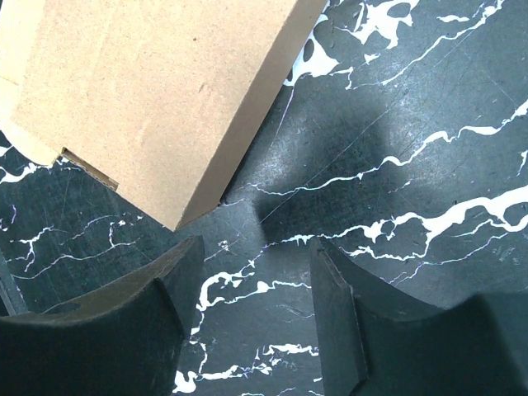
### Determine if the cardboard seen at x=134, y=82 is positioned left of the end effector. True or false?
true

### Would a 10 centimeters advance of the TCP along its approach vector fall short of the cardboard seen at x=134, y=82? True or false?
false

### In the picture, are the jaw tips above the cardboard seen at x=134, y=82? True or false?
false

